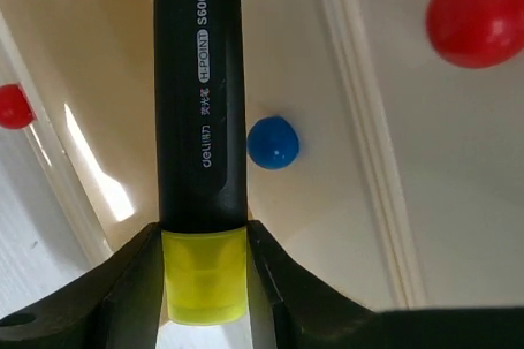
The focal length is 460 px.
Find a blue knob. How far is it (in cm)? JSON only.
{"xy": [273, 141], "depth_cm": 16.0}
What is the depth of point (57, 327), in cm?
6.8
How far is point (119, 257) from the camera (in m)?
0.110
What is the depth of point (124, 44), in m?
0.250
